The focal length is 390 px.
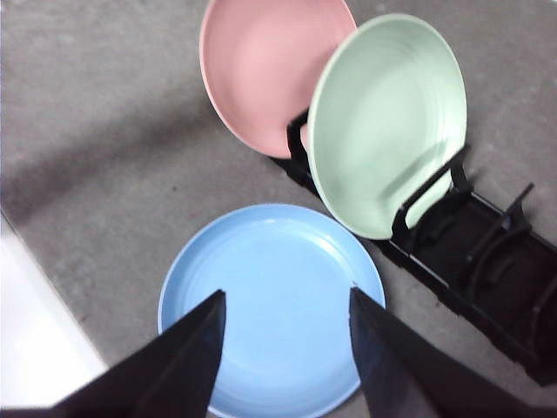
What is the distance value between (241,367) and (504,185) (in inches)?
13.24

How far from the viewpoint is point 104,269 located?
396 millimetres

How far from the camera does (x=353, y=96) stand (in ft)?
1.143

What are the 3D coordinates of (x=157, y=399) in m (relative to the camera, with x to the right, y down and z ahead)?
(-0.024, 0.036, 0.073)

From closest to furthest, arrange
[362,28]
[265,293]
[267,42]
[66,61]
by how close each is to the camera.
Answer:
[362,28] < [265,293] < [267,42] < [66,61]

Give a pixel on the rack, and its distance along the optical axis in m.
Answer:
(486,260), 0.365 m

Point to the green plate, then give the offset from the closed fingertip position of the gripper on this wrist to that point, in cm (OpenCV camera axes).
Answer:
(383, 122), offset (9.3, -11.2, 25.6)

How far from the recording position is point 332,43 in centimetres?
44.4

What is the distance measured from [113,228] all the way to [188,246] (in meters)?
0.103

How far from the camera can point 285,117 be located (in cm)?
44.1

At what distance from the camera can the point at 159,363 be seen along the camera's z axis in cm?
8.0

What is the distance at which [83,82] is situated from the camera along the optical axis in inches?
21.30

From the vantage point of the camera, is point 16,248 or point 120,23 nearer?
point 16,248

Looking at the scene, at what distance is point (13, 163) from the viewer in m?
0.470

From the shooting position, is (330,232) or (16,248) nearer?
(330,232)

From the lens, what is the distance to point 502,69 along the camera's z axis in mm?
528

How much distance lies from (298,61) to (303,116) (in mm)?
80

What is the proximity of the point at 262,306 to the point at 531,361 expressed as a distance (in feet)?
0.757

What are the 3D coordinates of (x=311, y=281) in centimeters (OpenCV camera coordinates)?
(2.5, 7.1, 37.5)
